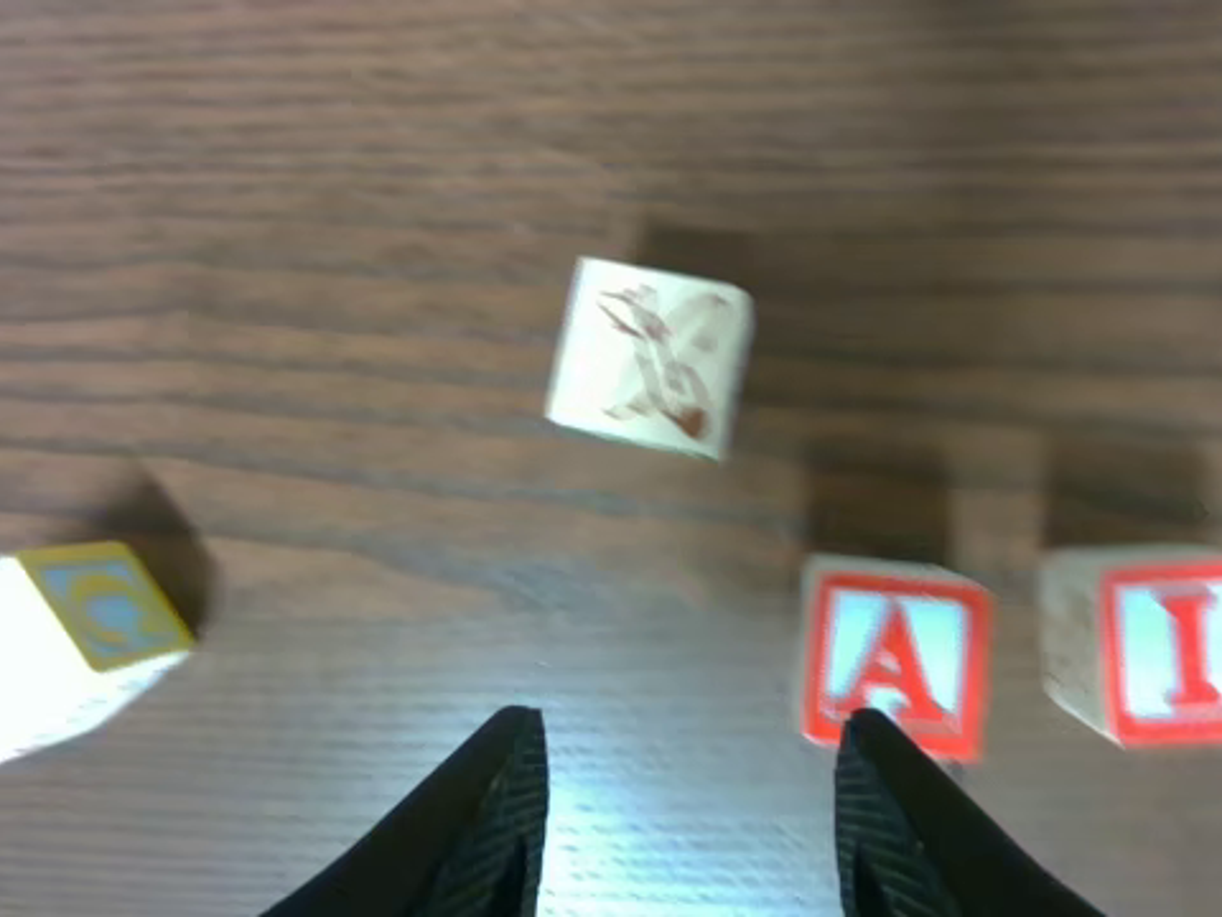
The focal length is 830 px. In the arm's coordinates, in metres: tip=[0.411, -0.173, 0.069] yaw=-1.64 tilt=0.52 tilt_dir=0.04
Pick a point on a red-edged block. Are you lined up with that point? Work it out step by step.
Red-edged block: pixel (899, 615)
Where the gripper would land: (702, 644)
Error right in the picture ≈ 0.035 m
Error up in the picture ≈ 0.010 m
Picture right, in the arm's axes = (cos(yaw), sin(yaw)) = (cos(-1.64), sin(-1.64)) = (-0.069, -0.998)
Picture up, in the arm's axes = (-sin(yaw), cos(yaw)) = (0.998, -0.069)
Move = error right × picture right + error up × picture up = 0.035 × (-0.069, -0.998) + 0.010 × (0.998, -0.069) = (0.008, -0.036) m
Goal = tip + move = (0.411, -0.173) + (0.008, -0.036) = (0.419, -0.209) m
Length of the move = √(0.008² + (-0.036)²) = 0.037 m
Lined up (within 0.02 m)? 0.037 ≥ 0.02, so no
